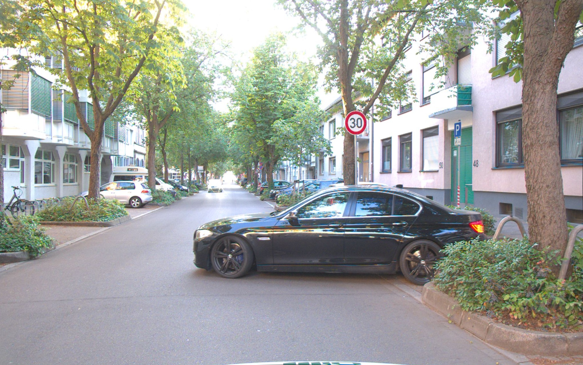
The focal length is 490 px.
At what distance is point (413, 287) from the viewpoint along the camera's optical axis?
7162 millimetres

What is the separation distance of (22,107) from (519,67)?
841 inches

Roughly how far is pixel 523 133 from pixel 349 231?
10730 millimetres

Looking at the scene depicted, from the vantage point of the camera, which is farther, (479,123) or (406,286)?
(479,123)

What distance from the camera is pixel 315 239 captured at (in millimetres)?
7546

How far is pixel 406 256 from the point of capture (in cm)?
740

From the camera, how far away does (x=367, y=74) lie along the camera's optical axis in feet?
49.0

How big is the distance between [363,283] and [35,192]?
2480 centimetres

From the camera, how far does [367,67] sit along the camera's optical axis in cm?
1494

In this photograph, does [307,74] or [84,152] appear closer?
[307,74]

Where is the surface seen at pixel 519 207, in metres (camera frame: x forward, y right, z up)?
(15.79, 7.19, -0.86)

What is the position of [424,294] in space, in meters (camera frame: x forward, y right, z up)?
(7.03, 1.84, -1.57)

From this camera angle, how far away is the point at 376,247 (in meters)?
7.49

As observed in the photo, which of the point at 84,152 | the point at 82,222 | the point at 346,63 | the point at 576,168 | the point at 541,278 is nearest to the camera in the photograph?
the point at 541,278

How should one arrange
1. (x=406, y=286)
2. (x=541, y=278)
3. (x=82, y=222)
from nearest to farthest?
(x=541, y=278), (x=406, y=286), (x=82, y=222)

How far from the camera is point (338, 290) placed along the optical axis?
23.2 feet

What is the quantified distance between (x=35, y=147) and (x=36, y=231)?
18.1m

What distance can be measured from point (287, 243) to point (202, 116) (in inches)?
1196

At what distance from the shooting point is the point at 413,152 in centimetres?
2467

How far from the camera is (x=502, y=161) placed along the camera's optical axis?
1708cm

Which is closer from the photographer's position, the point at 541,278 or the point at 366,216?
the point at 541,278

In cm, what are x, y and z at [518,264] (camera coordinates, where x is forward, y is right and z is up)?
(533, 242, -87)

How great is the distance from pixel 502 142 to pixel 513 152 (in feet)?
1.69
